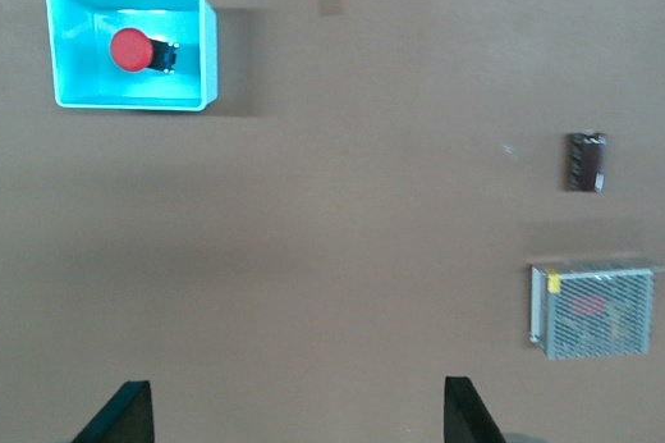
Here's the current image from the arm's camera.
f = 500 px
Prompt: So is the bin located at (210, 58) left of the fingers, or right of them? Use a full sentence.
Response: In this image, the bin located at (210, 58) sits on the gripper's left.

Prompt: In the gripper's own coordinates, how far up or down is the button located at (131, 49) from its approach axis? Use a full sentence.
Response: The up/down offset of the button located at (131, 49) from the tool axis, in the tool frame, is 17.5cm up.

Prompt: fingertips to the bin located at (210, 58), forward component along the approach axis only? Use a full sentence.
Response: In the gripper's forward direction, the gap from the tips to the bin located at (210, 58) measures 33.6cm.

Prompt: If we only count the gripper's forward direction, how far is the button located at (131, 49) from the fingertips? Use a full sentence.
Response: Ignoring sideways offset, the button located at (131, 49) is ahead of the fingertips along the approach axis by 29.8cm.

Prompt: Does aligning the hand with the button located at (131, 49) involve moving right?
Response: nope

